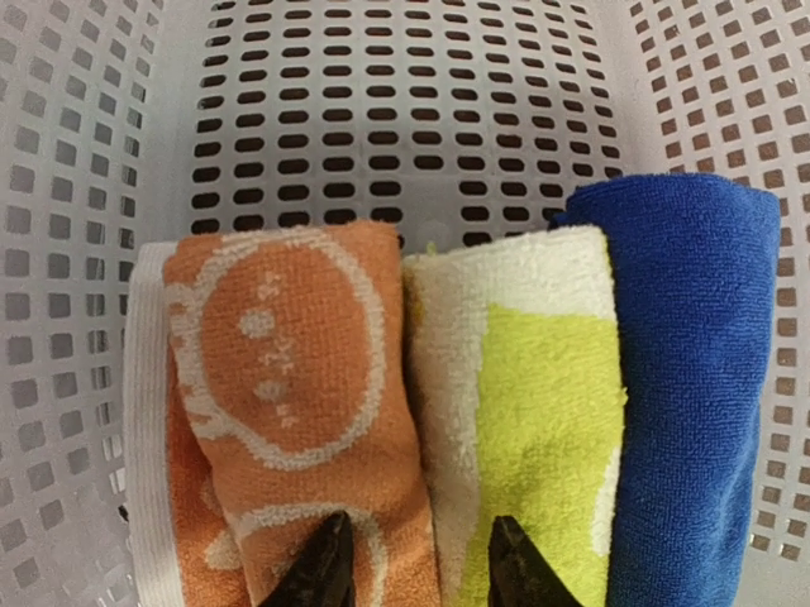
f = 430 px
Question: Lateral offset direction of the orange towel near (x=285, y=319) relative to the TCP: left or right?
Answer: left

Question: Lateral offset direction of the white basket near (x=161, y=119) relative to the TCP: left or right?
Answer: left

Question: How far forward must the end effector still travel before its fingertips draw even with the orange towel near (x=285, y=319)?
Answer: Around 1.1 centimetres to go.

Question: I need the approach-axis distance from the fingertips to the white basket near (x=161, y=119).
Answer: 7.9 centimetres from the fingertips.

